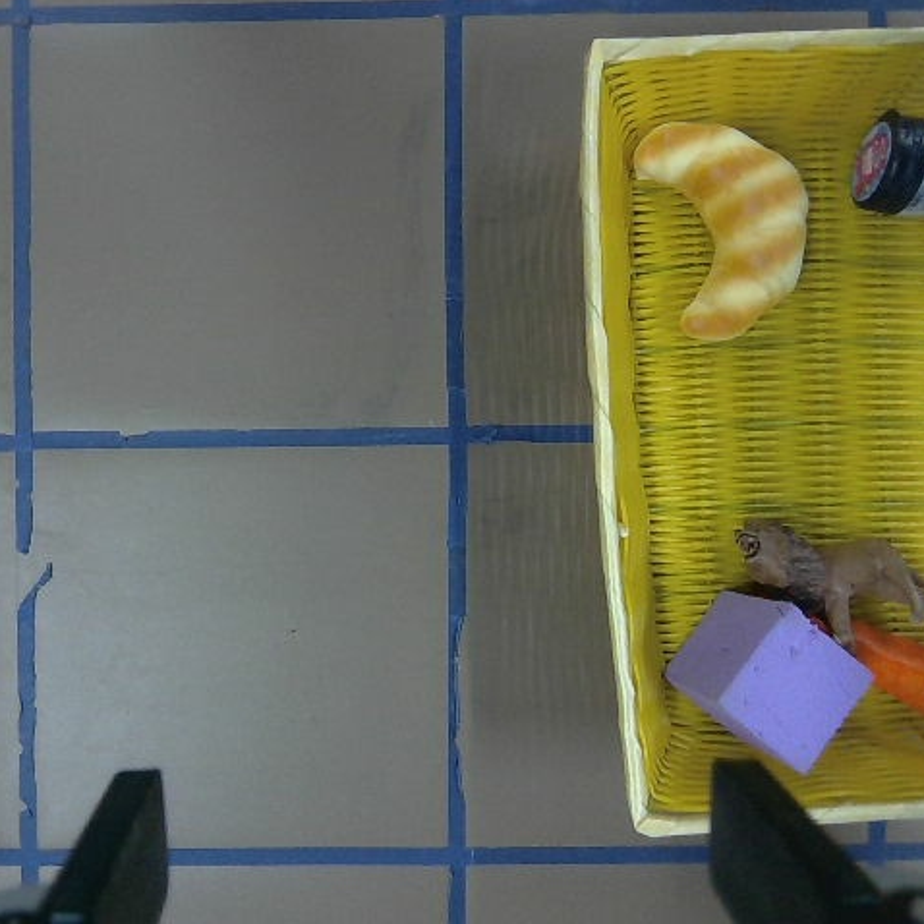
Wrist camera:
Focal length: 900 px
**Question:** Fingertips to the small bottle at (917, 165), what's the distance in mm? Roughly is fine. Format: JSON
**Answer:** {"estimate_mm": 432}

